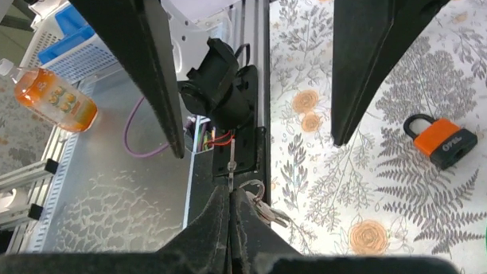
Tip to tip, the padlock near (446, 141) measures about 6.9 centimeters.
A grasp on the padlock near (446, 141) requires a jaw opening of about 4.3 centimeters.
